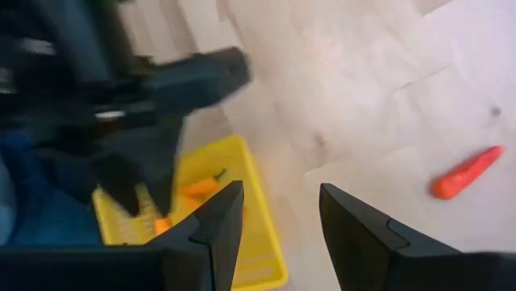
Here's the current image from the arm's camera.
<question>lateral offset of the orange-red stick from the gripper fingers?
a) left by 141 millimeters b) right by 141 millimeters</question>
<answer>b</answer>
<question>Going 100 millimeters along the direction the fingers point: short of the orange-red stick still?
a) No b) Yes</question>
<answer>a</answer>
